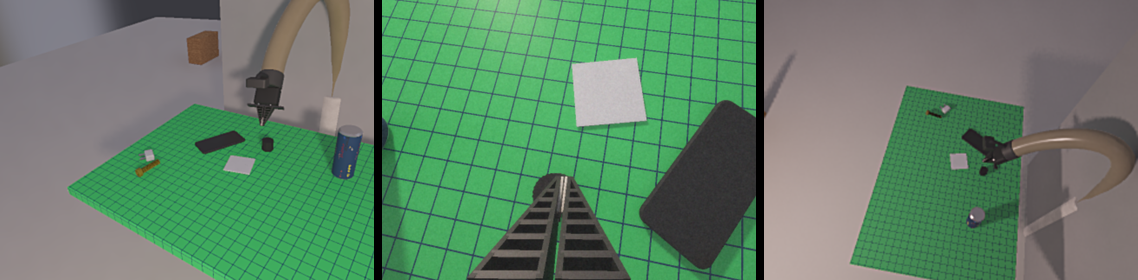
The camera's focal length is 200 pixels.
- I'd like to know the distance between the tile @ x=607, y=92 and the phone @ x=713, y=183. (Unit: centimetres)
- 13.2 cm or so.
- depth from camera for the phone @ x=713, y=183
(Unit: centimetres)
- Estimated at 17.4 cm.
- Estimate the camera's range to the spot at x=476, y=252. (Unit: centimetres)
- About 19.4 cm.
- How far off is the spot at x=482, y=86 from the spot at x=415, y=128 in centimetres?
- Roughly 8.5 cm in a straight line.
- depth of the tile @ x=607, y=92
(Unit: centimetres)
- 20.5 cm.
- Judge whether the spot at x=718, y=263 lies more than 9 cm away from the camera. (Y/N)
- Y
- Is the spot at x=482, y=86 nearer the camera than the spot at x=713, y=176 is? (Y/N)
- N
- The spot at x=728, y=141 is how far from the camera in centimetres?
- Roughly 17.8 cm.
